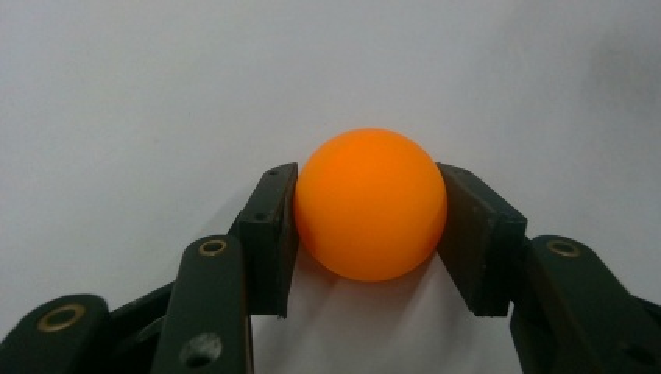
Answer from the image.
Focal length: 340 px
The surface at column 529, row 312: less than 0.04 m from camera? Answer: Nope.
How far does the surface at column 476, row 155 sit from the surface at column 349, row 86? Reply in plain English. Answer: 0.057 m or so.
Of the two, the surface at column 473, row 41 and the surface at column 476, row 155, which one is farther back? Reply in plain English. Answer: The surface at column 473, row 41 is the farther one.
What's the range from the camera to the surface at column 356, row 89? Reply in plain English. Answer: Looks like 0.141 m.
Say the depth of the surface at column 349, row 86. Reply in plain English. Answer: I'd estimate 0.141 m.
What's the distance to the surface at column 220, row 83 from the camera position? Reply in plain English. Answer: Estimated at 0.140 m.
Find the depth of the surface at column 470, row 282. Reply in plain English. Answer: That's 0.079 m.
